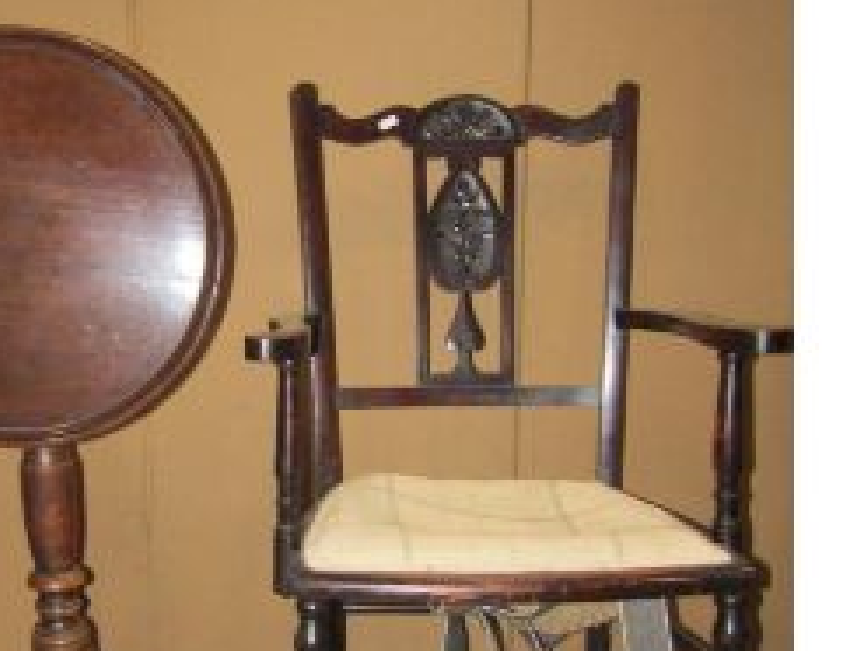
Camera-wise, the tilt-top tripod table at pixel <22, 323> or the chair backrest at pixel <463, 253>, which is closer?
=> tilt-top tripod table
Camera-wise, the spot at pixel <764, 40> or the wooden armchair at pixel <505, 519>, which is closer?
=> wooden armchair at pixel <505, 519>
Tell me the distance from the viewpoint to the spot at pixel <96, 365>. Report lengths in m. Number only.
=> 1.54
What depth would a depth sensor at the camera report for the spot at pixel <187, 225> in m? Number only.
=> 1.53
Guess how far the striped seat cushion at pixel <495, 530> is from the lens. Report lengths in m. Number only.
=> 1.49
